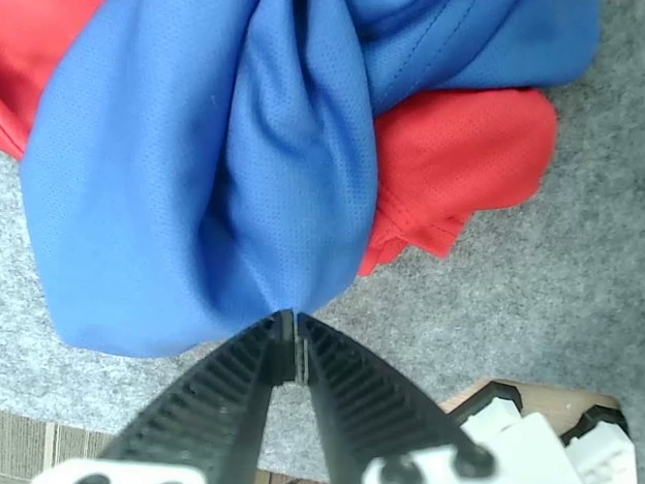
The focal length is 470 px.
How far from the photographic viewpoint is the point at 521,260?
0.209 m

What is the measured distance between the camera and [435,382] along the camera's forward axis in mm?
229

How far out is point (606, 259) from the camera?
0.209m

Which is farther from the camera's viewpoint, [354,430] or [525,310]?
[525,310]

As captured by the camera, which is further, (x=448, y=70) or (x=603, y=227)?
(x=603, y=227)

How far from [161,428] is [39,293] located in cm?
17.5

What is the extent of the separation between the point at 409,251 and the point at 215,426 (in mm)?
141

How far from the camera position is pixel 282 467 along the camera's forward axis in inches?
10.06

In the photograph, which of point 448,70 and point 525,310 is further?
point 525,310

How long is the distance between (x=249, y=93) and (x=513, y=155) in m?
0.088

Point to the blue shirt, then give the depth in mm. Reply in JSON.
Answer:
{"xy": [247, 170], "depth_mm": 135}

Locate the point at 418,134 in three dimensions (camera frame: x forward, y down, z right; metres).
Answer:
(0.156, -0.036, 0.032)

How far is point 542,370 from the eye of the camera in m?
0.227

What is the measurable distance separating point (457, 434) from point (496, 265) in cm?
14.2

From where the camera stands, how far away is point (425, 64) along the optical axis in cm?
14.4

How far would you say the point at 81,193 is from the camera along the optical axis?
0.145 metres

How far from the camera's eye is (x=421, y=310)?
0.718 ft

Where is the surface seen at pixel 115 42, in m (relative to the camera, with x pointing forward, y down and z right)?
(0.127, -0.054, -0.056)
